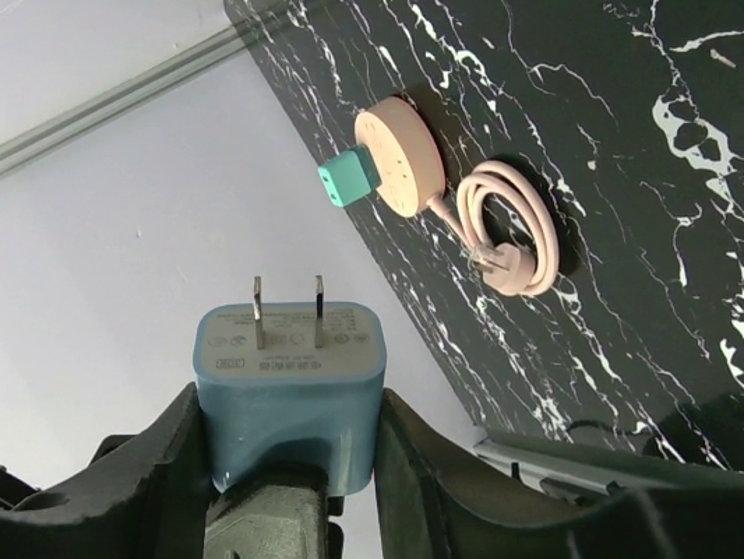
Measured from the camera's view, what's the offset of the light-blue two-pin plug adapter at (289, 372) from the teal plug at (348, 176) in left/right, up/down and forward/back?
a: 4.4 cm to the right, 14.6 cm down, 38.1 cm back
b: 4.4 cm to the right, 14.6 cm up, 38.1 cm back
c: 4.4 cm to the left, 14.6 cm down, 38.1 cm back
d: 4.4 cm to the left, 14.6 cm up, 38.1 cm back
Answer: c
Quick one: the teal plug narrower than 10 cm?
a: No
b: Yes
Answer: b
